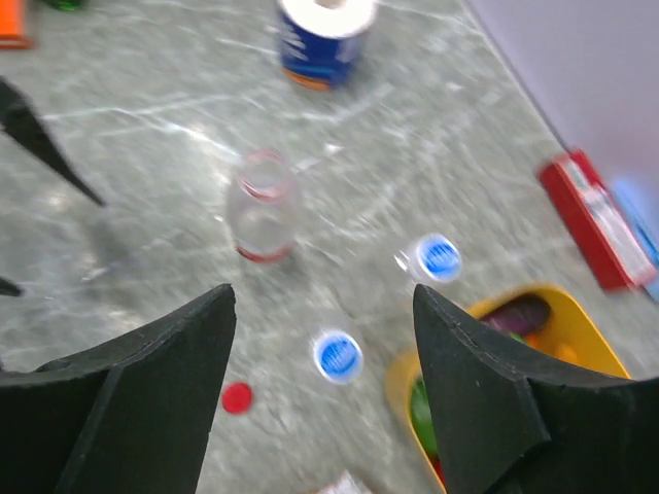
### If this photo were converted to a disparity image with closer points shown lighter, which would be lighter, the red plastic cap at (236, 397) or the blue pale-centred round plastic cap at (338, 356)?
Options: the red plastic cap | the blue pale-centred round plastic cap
the blue pale-centred round plastic cap

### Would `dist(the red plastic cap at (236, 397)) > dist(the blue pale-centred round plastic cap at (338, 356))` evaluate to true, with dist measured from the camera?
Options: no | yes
yes

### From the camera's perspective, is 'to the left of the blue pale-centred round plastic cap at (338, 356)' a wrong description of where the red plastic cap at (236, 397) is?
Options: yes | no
no

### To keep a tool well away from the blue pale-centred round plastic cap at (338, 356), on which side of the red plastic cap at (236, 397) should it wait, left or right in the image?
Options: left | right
left

